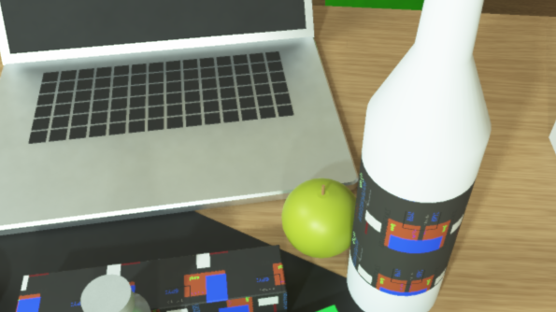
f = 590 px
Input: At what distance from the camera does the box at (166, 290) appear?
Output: approximately 0.449m
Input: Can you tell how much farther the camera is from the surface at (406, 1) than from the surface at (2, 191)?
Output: approximately 1.505m
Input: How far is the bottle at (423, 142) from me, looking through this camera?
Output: approximately 0.331m
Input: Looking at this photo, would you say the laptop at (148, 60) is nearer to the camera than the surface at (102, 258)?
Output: no
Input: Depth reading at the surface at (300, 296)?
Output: approximately 0.488m
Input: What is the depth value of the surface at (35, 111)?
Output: approximately 0.627m
